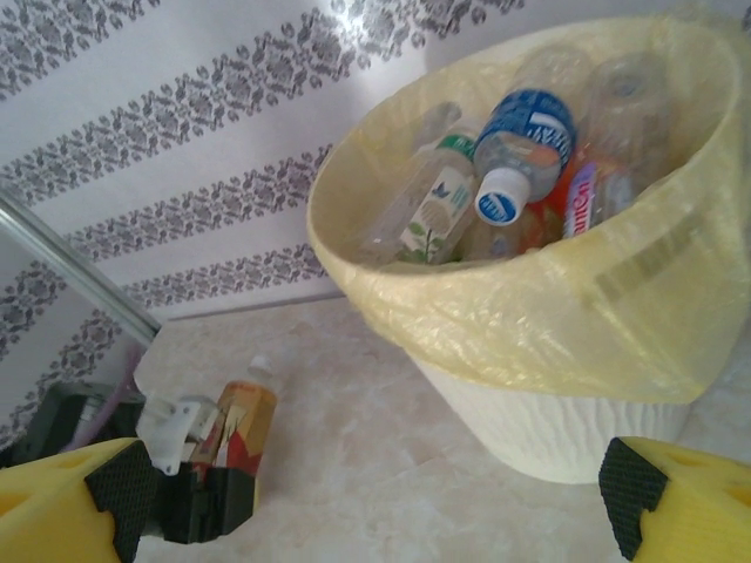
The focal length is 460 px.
Between the green-and-white-labelled bottle at (431, 217) and the red-lettered bottle at (582, 201), which has the smaller pixel column number, counting from the image's left edge: the green-and-white-labelled bottle at (431, 217) or the red-lettered bottle at (582, 201)?
Answer: the green-and-white-labelled bottle
Should a stitched panorama frame go on the left or right edge to reveal more space on the side of the gripper opposite the blue-labelled bottle at (526, 140)?
Answer: left
To set a sponge in the same half of the image as the red-lettered bottle at (582, 201), should the robot put it in the right or left half?
Answer: right
